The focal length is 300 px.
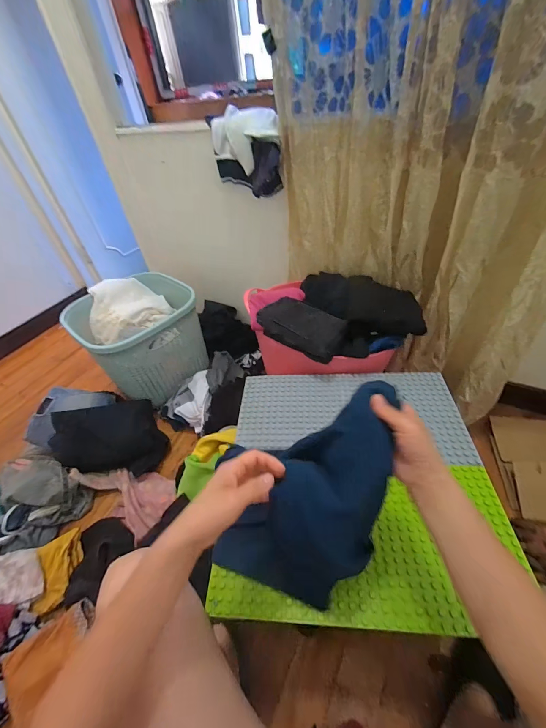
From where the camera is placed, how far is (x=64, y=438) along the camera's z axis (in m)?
0.91

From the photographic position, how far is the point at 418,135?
2.005 ft

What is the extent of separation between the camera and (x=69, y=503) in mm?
869

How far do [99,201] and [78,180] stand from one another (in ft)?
0.39

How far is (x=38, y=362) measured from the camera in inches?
57.42

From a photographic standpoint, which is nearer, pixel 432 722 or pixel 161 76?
pixel 432 722

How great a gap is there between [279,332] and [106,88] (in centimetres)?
96.0

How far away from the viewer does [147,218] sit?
1.21m

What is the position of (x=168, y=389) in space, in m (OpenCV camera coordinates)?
(-0.387, 0.095, 1.097)

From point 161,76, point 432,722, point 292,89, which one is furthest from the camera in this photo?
point 161,76

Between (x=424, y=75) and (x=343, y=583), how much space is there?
0.91m

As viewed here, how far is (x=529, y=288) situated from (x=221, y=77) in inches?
100.41

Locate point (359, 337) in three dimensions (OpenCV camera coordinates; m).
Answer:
(0.219, -0.068, 0.749)

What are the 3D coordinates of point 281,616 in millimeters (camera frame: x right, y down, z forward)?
(13, 387, 454)

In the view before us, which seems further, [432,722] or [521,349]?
[521,349]

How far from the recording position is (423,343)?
0.87 m

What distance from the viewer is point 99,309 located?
1.08m

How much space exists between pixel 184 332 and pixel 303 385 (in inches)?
21.78

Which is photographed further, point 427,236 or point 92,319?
point 92,319

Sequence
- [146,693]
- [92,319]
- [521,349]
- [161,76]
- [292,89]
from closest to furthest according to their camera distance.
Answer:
[146,693]
[292,89]
[521,349]
[92,319]
[161,76]

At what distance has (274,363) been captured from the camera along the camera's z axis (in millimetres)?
981

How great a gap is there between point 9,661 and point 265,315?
0.94m

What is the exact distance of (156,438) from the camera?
1.01 metres
